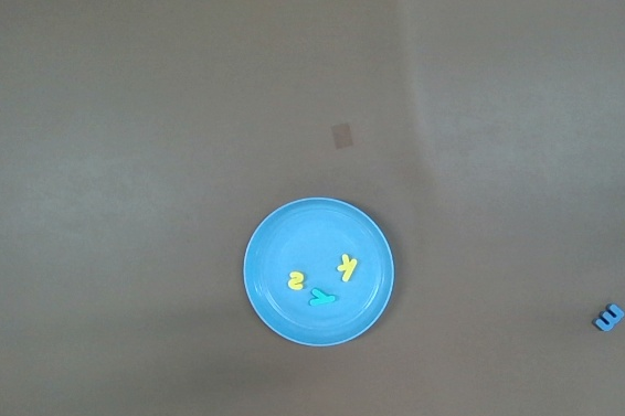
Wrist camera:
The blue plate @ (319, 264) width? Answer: Probably around 19.6 cm.
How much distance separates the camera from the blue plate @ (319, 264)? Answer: Somewhere near 57.8 cm.
